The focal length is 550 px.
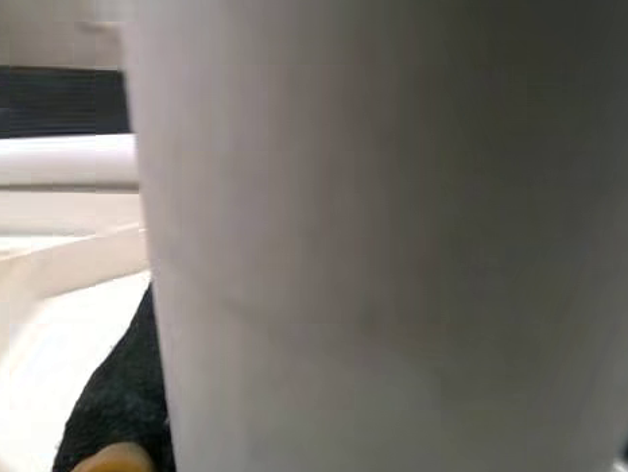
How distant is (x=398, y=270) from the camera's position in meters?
0.05

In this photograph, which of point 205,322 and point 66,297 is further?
point 66,297

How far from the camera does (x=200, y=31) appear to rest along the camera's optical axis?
0.155 feet

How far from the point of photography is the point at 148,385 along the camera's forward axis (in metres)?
0.07

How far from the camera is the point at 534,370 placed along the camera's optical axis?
0.06m

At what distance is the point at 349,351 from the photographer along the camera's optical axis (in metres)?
0.06

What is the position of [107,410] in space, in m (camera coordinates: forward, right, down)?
(0.063, -0.024, 0.021)

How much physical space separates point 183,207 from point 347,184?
0.062 ft

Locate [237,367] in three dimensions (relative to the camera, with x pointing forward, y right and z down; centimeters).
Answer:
(6.1, -0.8, 1.5)

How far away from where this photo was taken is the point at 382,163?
0.05 m

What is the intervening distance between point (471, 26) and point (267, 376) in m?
0.04

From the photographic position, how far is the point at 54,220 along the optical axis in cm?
26.2

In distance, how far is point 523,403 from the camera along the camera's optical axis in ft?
0.20

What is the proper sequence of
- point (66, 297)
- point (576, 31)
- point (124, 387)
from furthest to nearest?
1. point (66, 297)
2. point (124, 387)
3. point (576, 31)

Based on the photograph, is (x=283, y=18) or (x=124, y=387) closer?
(x=283, y=18)

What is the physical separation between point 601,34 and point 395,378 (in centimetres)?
3.6
